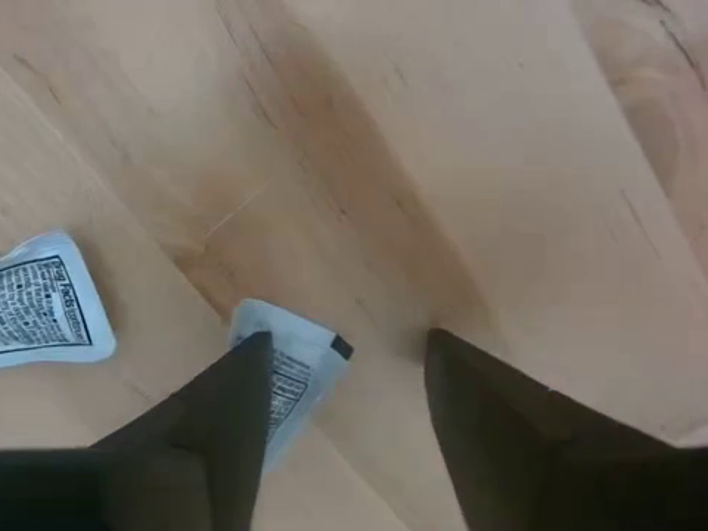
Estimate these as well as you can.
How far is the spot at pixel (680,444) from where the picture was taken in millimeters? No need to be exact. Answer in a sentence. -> In this image, the depth of the spot at pixel (680,444) is roughly 133 mm.
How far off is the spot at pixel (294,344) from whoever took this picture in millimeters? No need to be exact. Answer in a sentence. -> Judging by eye, the spot at pixel (294,344) is 108 mm from the camera.
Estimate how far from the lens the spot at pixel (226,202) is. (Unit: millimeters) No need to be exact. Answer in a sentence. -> The depth at the spot at pixel (226,202) is 99 mm.
